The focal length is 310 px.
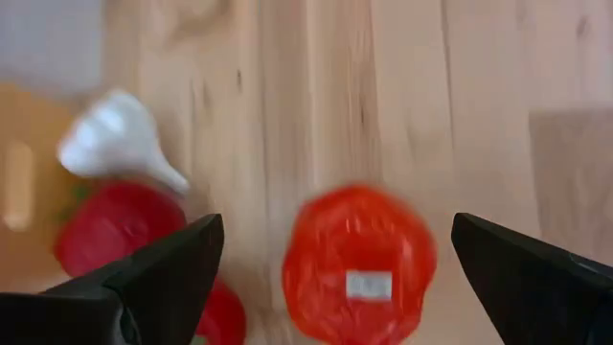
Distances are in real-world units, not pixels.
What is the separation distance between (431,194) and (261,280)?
0.399ft

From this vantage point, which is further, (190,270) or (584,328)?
(190,270)

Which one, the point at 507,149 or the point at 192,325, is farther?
the point at 507,149

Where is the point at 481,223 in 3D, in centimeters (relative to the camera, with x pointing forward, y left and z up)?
(9.4, -5.3, -1.5)

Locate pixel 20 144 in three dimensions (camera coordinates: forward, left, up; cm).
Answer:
(17.0, 16.0, 1.7)

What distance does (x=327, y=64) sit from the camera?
20.7cm

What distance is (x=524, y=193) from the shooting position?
0.591ft

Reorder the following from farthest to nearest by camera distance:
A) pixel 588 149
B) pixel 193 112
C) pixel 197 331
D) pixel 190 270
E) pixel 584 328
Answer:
pixel 193 112 > pixel 588 149 > pixel 197 331 > pixel 190 270 > pixel 584 328

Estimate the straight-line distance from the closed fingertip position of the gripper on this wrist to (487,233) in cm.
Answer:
4.6

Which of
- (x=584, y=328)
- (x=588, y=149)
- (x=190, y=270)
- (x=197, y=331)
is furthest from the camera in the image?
(x=588, y=149)

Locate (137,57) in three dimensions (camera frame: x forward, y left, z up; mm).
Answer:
(235, 131, 91)

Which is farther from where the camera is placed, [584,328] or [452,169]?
[452,169]

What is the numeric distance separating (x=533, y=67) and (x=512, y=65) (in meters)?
0.01

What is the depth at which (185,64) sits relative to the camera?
227mm

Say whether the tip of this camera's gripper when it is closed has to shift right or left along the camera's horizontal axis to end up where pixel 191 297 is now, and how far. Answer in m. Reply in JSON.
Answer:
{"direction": "left", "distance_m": 0.043}

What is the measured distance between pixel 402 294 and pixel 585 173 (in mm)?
134

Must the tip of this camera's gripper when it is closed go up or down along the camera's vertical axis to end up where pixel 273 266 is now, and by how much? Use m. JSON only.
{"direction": "down", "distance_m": 0.041}

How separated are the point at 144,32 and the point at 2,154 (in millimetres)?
128

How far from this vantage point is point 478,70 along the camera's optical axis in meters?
0.19

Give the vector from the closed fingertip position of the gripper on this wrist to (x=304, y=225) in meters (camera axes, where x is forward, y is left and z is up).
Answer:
(0.041, 0.013, -0.005)

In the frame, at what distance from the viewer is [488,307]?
0.09m

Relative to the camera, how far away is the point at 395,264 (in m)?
0.14

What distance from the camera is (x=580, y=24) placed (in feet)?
0.59

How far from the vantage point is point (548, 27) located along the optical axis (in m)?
0.18

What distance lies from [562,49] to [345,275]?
0.18 m

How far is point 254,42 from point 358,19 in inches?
2.89

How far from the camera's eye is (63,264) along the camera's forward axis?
164 millimetres
